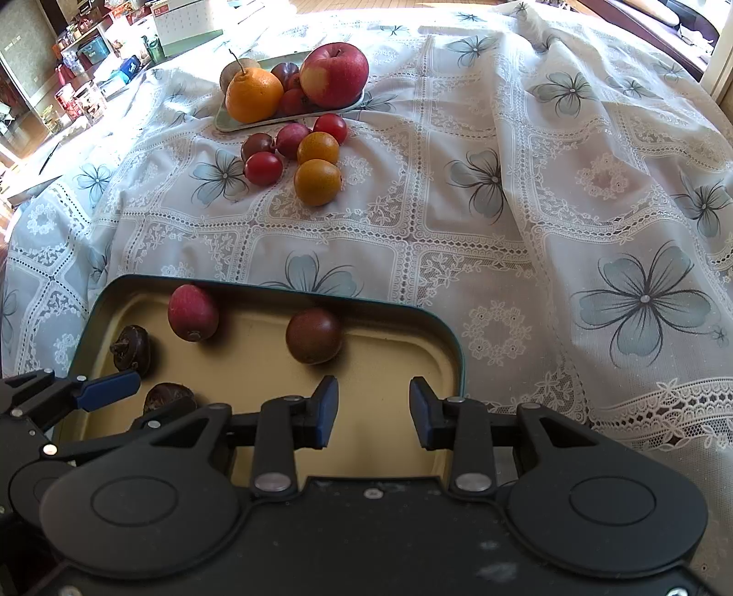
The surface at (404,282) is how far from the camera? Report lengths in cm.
23.8 cm
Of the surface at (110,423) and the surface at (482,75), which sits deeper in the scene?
The surface at (482,75)
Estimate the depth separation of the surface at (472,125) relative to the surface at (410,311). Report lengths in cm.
9.2 cm
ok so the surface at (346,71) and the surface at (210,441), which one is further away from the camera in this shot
The surface at (346,71)
